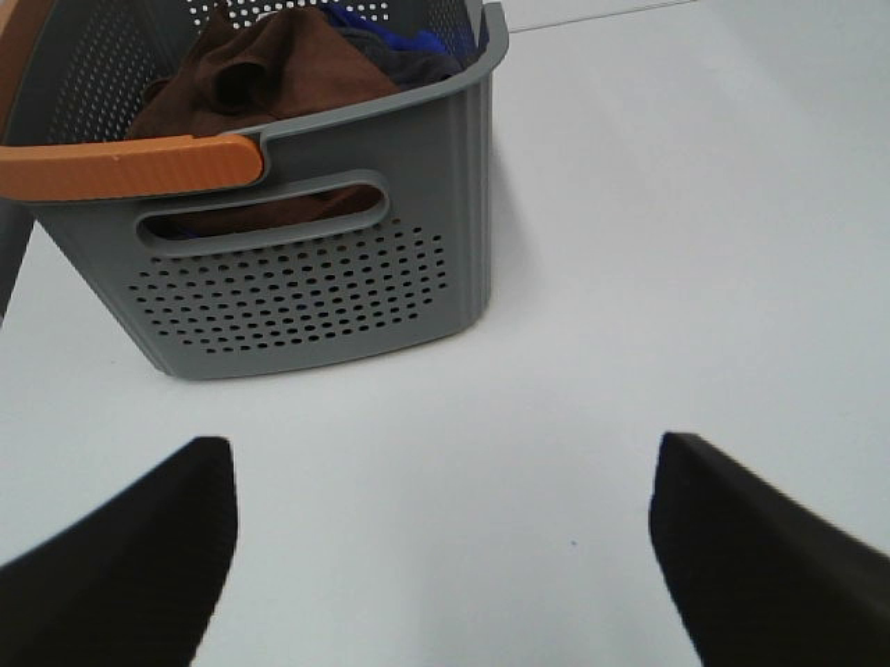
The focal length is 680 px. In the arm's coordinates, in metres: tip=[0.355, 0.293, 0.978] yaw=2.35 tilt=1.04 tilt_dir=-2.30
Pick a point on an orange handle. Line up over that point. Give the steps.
Orange handle: pixel (127, 167)
Going straight down, the gripper lands: below the image
Gap right in the image ≈ -0.140 m
Gap up in the image ≈ 0.179 m
Image right, in the arm's axes = (cos(yaw), sin(yaw)) = (cos(2.35), sin(2.35)) = (-0.703, 0.711)
Image up, in the arm's axes = (-sin(yaw), cos(yaw)) = (-0.711, -0.703)
Move = gap right × image right + gap up × image up = -0.140 × (-0.703, 0.711) + 0.179 × (-0.711, -0.703) = (-0.029, -0.225) m
Target = tip + move = (0.355, 0.293) + (-0.029, -0.225) = (0.326, 0.068) m
Length of the move = √((-0.029)² + (-0.225)²) = 0.227 m
Lined up before moving (within 0.02 m)? 0.227 ≥ 0.02, so no
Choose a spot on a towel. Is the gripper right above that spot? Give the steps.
Towel: pixel (266, 71)
Going straight down, the gripper lands: below the image
Gap right in the image ≈ -0.122 m
Gap up in the image ≈ 0.338 m
Image right, in the arm's axes = (cos(yaw), sin(yaw)) = (cos(2.35), sin(2.35)) = (-0.703, 0.711)
Image up, in the arm's axes = (-sin(yaw), cos(yaw)) = (-0.711, -0.703)
Move = gap right × image right + gap up × image up = -0.122 × (-0.703, 0.711) + 0.338 × (-0.711, -0.703) = (-0.155, -0.324) m
Target = tip + move = (0.355, 0.293) + (-0.155, -0.324) = (0.200, -0.031) m
Length of the move = √((-0.155)² + (-0.324)²) = 0.359 m
Lined up (within 0.02 m)? 0.359 ≥ 0.02, so no
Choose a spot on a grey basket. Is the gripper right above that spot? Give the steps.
Grey basket: pixel (308, 278)
Going straight down, the gripper lands: below the image
Gap right in the image ≈ -0.086 m
Gap up in the image ≈ 0.193 m
Image right, in the arm's axes = (cos(yaw), sin(yaw)) = (cos(2.35), sin(2.35)) = (-0.703, 0.711)
Image up, in the arm's axes = (-sin(yaw), cos(yaw)) = (-0.711, -0.703)
Move = gap right × image right + gap up × image up = -0.086 × (-0.703, 0.711) + 0.193 × (-0.711, -0.703) = (-0.077, -0.197) m
Target = tip + move = (0.355, 0.293) + (-0.077, -0.197) = (0.278, 0.096) m
Length of the move = √((-0.077)² + (-0.197)²) = 0.212 m
Lined up (within 0.02 m)? 0.212 ≥ 0.02, so no
